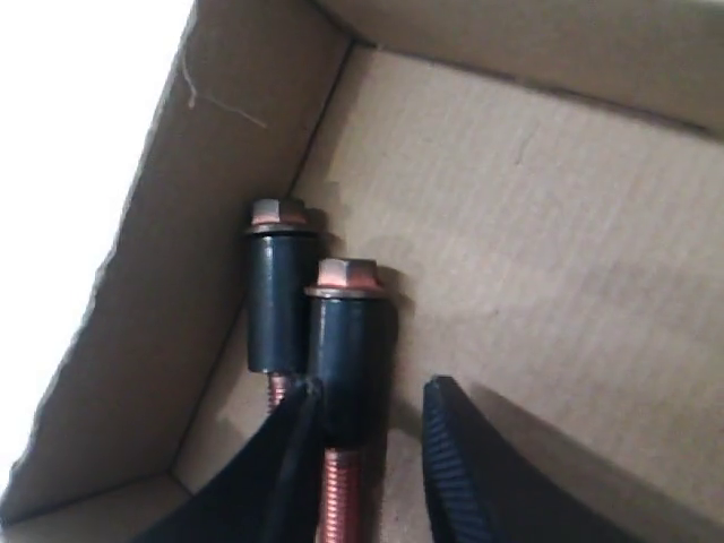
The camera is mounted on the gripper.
(1) What's the depth of pixel column 249, row 172 in this frame?
A. 195 millimetres
B. 130 millimetres
Solution: B
(2) is pixel column 493, row 57 further away than 260 millimetres from cam
A. No
B. Yes
Solution: A
(3) Where along the depth axis is pixel column 247, row 186, counting from the camera?
A. 66 millimetres
B. 33 millimetres
C. 132 millimetres
D. 16 millimetres
Solution: C
(4) Length of the straight line joining pixel column 493, row 57 and pixel column 402, row 65?
A. 53 millimetres
B. 27 millimetres
Solution: B
(5) If I'm looking through this camera, how far away is pixel column 33, row 480?
A. 57 millimetres
B. 119 millimetres
C. 249 millimetres
Solution: B
